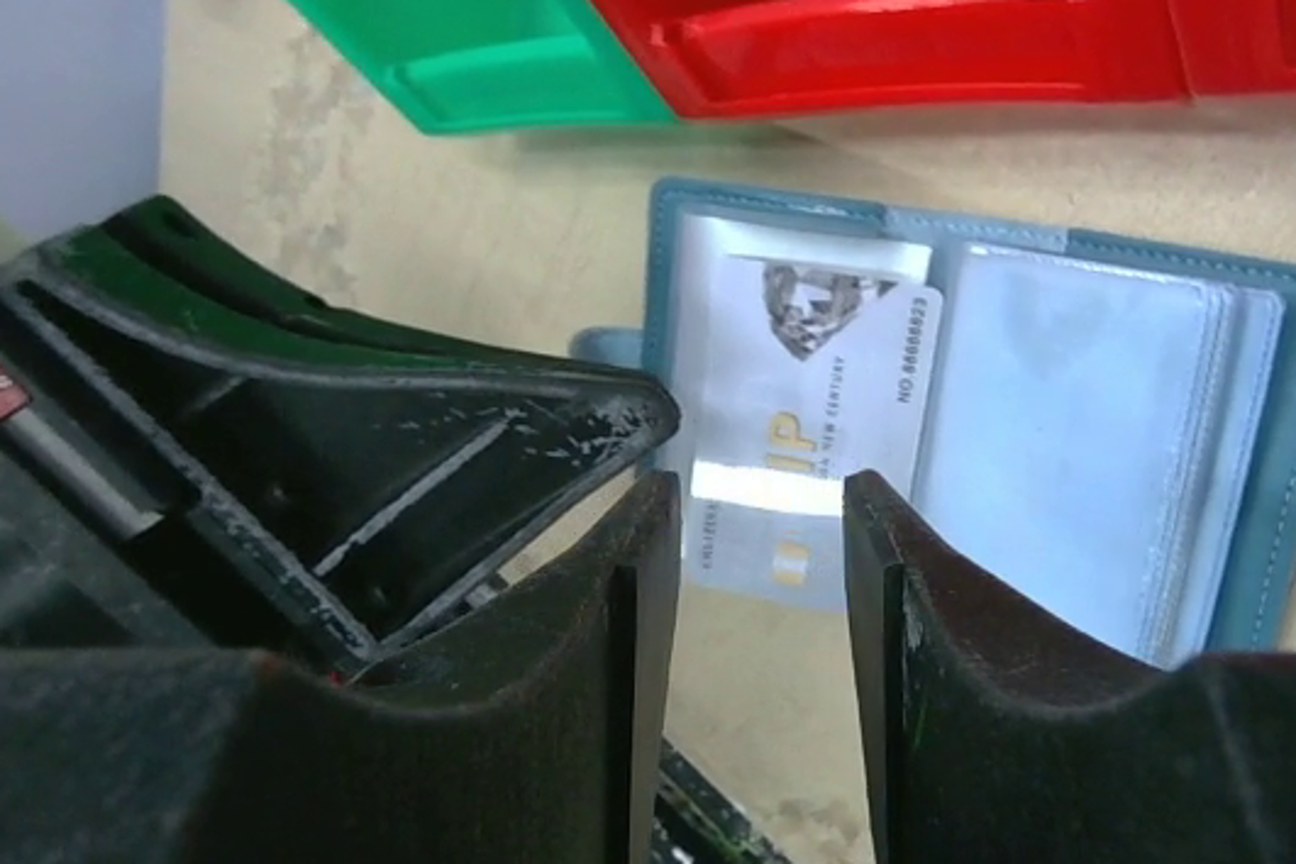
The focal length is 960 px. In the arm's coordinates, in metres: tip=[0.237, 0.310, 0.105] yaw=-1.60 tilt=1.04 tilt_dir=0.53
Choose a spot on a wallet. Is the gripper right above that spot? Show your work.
Wallet: pixel (1101, 408)
Where the gripper would land: (1002, 443)
Gap right in the image ≈ 0.022 m
Gap up in the image ≈ 0.009 m
Image right, in the arm's axes = (cos(yaw), sin(yaw)) = (cos(-1.60), sin(-1.60)) = (-0.029, -1.000)
Image up, in the arm's axes = (-sin(yaw), cos(yaw)) = (1.000, -0.029)
Move = gap right · image right + gap up · image up = 0.022 · (-0.029, -1.000) + 0.009 · (1.000, -0.029) = (0.008, -0.022) m
Goal = tip + move = (0.237, 0.310) + (0.008, -0.022) = (0.245, 0.288) m
Length of the move = √(0.008² + (-0.022)²) = 0.023 m
Lined up (within 0.02 m)? 0.023 ≥ 0.02, so no
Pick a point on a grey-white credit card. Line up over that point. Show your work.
Grey-white credit card: pixel (818, 355)
Where the gripper would land: (1002, 443)
Gap right in the image ≈ -0.047 m
Gap up in the image ≈ 0.019 m
Image right, in the arm's axes = (cos(yaw), sin(yaw)) = (cos(-1.60), sin(-1.60)) = (-0.029, -1.000)
Image up, in the arm's axes = (-sin(yaw), cos(yaw)) = (1.000, -0.029)
Move = gap right · image right + gap up · image up = -0.047 · (-0.029, -1.000) + 0.019 · (1.000, -0.029) = (0.020, 0.046) m
Goal = tip + move = (0.237, 0.310) + (0.020, 0.046) = (0.257, 0.356) m
Length of the move = √(0.020² + 0.046²) = 0.050 m
Lined up before moving (within 0.02 m)? 0.050 ≥ 0.02, so no
